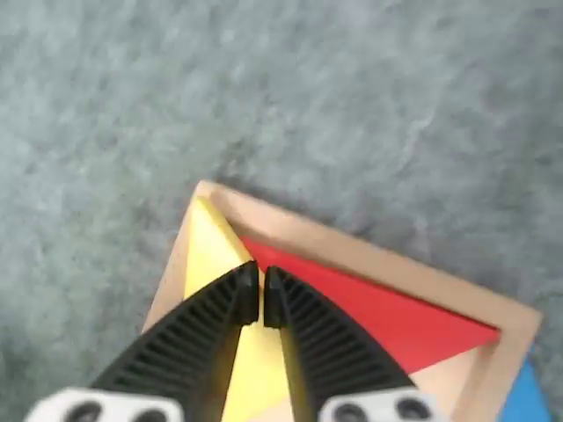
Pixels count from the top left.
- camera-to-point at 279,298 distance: 11.3 centimetres
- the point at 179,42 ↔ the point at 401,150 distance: 8.8 centimetres
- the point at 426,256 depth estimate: 14.0 centimetres
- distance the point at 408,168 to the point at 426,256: 3.2 centimetres
